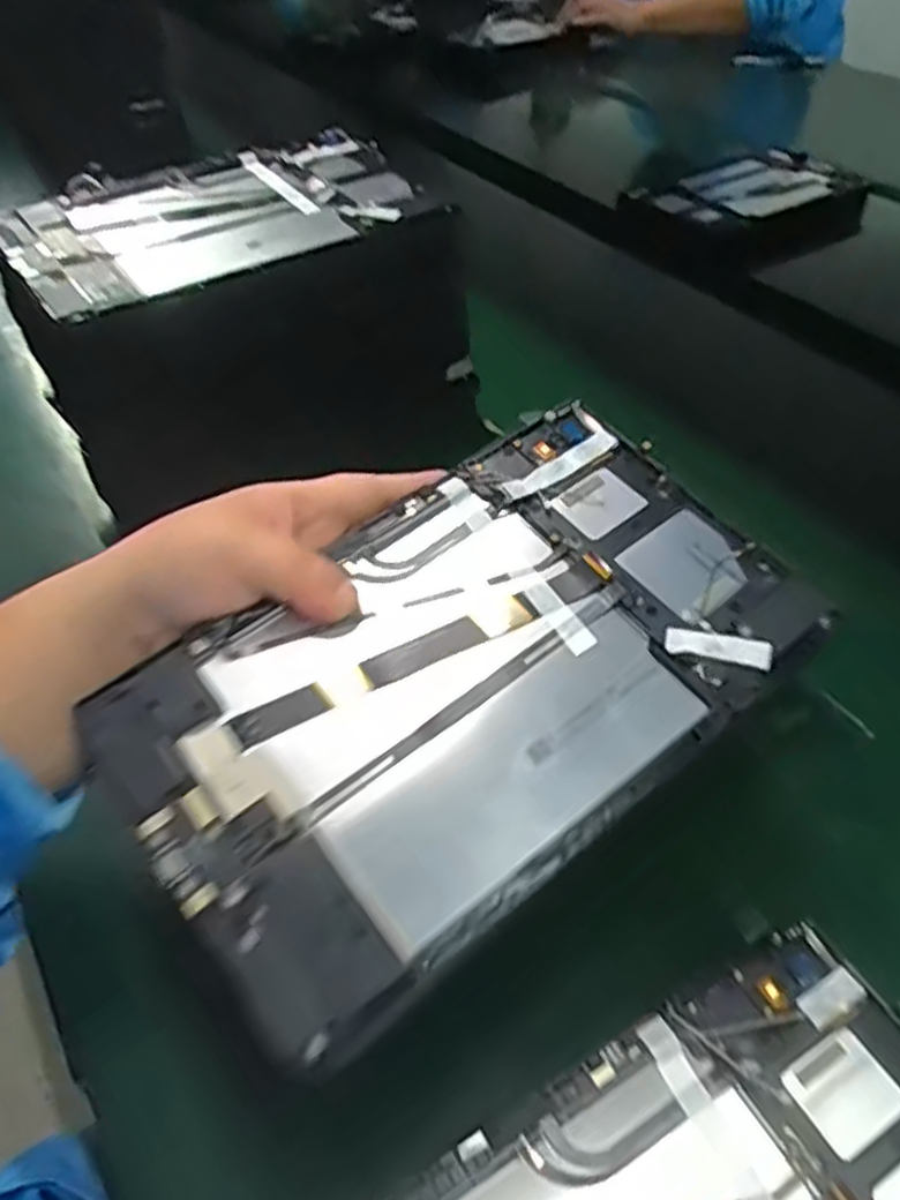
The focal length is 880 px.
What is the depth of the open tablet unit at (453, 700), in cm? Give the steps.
Endpoints: (177, 912), (752, 539)
Actual size ≈ 24.3 cm
Size in pixels = √((752 − 177)² + (912 − 539)²) = 685 px
Depth = focal length × actual size / size in pixels = 880 × 24.3 / 685 = 31.2 cm
